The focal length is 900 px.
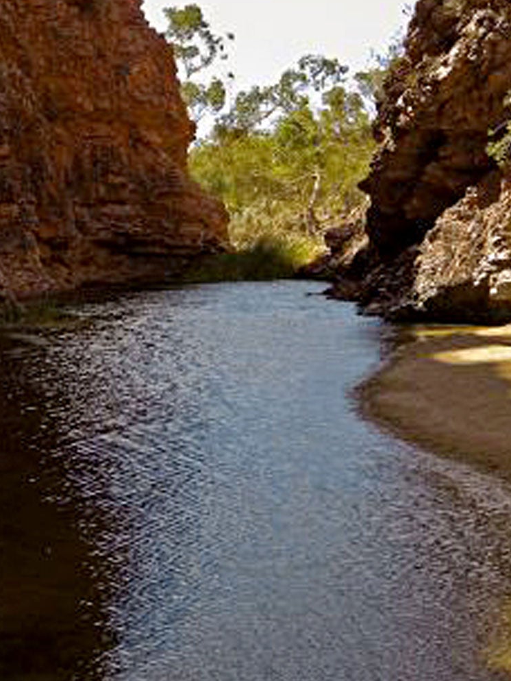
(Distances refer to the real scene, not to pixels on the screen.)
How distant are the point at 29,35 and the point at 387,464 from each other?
42642 millimetres

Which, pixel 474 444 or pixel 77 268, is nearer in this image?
pixel 474 444

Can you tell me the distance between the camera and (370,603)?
7591 millimetres

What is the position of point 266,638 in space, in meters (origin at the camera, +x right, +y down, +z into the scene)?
(0.09, 2.28, 7.00)

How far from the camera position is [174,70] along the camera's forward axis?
59.7 m

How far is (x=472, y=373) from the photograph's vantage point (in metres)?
16.7

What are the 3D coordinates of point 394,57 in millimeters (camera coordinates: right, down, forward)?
(6651, -13580, 42480)

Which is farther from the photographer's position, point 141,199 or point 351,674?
point 141,199

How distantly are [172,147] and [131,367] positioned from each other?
39.6m

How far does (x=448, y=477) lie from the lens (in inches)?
433

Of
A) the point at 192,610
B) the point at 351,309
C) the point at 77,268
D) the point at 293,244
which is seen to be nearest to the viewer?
the point at 192,610

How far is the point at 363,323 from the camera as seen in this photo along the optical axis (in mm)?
29102

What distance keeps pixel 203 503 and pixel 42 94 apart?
1686 inches

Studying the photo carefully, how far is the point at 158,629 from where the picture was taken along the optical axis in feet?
23.8

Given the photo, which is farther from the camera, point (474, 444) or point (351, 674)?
point (474, 444)

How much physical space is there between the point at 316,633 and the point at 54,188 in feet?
143

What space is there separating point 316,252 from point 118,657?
50.4 metres

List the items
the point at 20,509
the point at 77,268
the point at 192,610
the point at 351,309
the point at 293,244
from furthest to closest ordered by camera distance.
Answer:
1. the point at 293,244
2. the point at 77,268
3. the point at 351,309
4. the point at 20,509
5. the point at 192,610

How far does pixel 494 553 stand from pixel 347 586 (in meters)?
1.55

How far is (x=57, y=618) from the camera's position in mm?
7510

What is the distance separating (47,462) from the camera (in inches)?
488

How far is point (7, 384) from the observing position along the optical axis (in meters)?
18.5

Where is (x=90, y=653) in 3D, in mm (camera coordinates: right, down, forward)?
(-1225, 2324, 6886)
